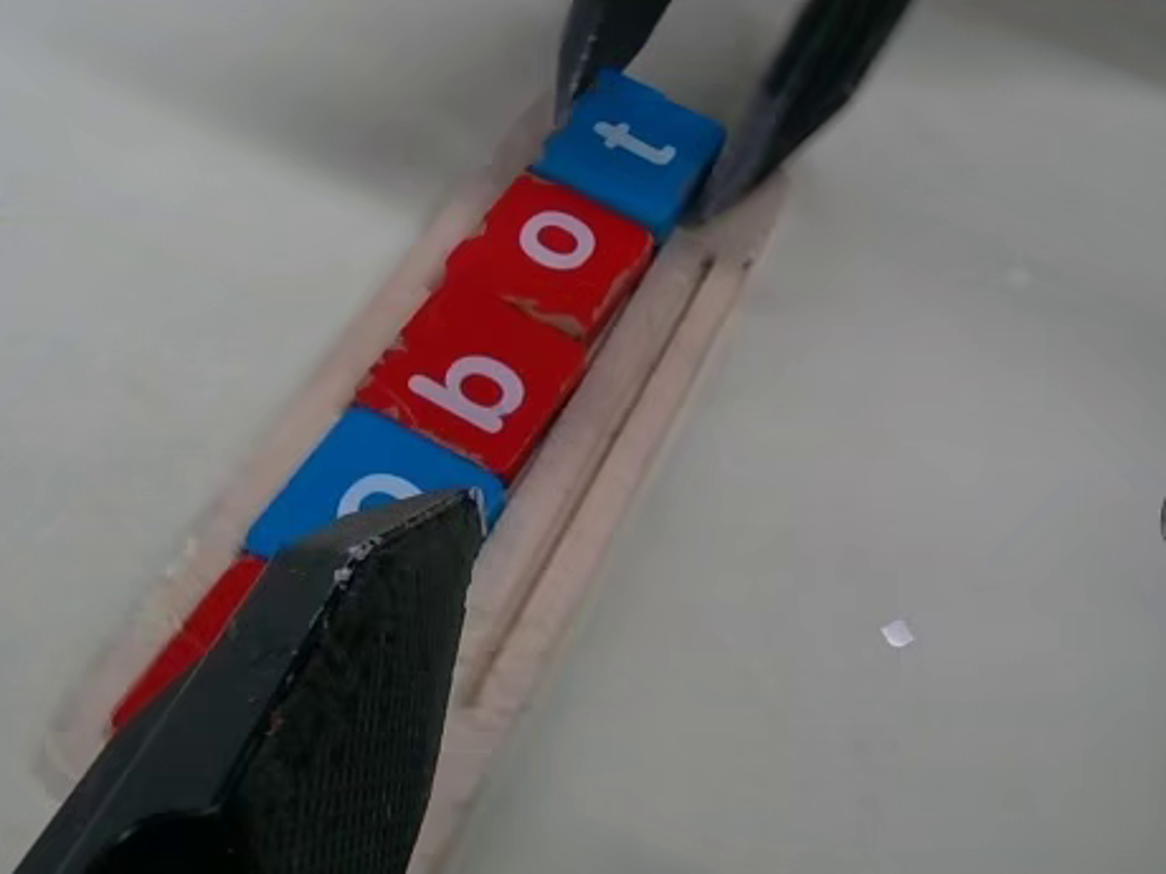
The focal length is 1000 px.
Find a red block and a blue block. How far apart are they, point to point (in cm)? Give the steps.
Red block: at (546, 252), depth ≈ 19.3 cm
Blue block: at (629, 150), depth ≈ 20.7 cm
Offset across the image ≈ 2.8 cm
Depth offset = 20.7 - 19.3 = 1.4 cm
Straight-line distance = √(offset across the image² + depth offset²) = √(2.8² + 1.4²) = 3.1 cm
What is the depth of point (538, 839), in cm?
15.1
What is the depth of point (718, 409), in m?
0.195
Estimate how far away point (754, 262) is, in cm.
21.1
